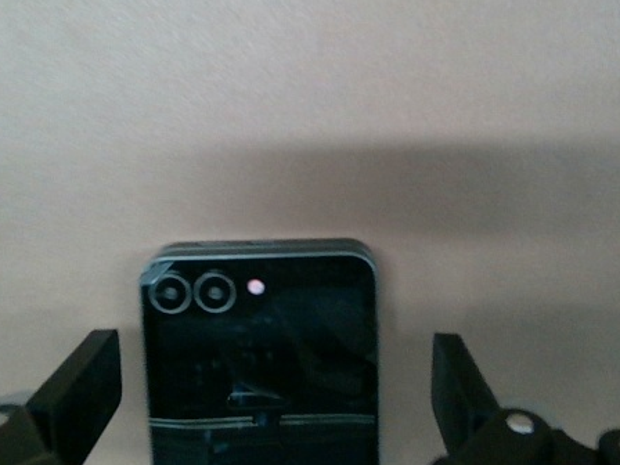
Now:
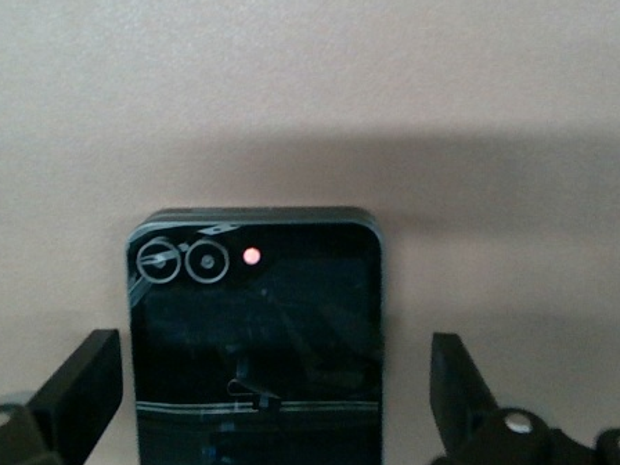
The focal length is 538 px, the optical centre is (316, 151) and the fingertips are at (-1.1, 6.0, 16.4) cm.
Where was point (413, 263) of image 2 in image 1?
[410, 266]
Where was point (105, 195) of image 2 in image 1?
[113, 210]
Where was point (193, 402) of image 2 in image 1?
[199, 417]
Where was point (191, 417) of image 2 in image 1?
[198, 432]
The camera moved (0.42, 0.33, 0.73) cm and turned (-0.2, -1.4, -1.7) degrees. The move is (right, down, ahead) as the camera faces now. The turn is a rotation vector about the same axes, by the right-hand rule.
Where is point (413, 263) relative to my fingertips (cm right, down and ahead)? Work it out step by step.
Match in image 1: (410, 266)
Lens distortion: small
Without the rotation = (410, 266) rotated by (0.2, 1.4, 1.7) degrees = (420, 267)
Shift in x = 420 - 413 = 7 px, too small to triangulate
Depth by eye: about 16.1 cm
Right of the camera = (x - centre x) * depth / focal length = (413 - 316) * 16.1 / 538 = 2.9 cm
Down from the camera = (y - centre y) * depth / focal length = (263 - 151) * 16.1 / 538 = 3.4 cm
From the fingertips = (right, down, depth) - fingertips = (2.9, 3.4, 16.1) - (-1.1, 6.0, 16.4) = (4.0, -2.6, -0.3) cm
Between the fingers? no
